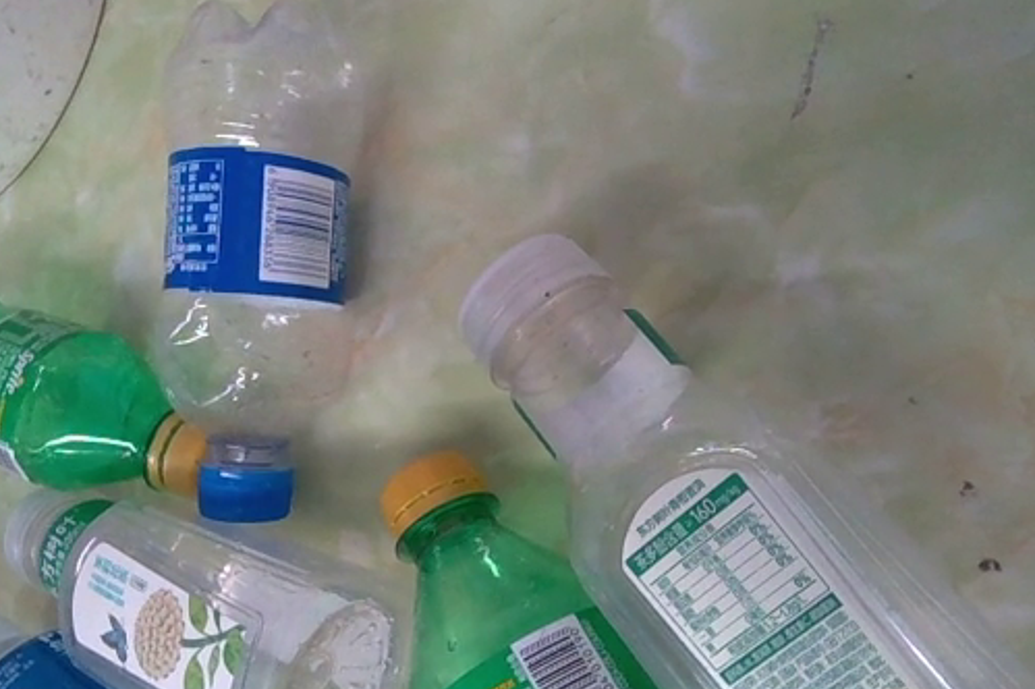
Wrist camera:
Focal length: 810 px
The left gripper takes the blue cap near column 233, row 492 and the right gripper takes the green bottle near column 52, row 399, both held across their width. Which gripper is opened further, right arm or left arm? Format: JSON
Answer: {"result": "right arm"}
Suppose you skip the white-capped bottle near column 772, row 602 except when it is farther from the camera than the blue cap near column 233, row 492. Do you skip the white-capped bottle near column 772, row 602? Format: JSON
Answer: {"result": "yes"}
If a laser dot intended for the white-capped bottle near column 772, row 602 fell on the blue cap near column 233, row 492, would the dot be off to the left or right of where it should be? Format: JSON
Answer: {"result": "left"}
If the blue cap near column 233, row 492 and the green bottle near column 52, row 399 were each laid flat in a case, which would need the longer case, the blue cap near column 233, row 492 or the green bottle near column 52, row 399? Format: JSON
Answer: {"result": "the green bottle"}
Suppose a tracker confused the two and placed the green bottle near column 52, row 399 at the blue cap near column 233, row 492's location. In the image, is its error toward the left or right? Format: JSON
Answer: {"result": "right"}
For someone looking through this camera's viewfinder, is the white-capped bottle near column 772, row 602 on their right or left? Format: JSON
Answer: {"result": "right"}
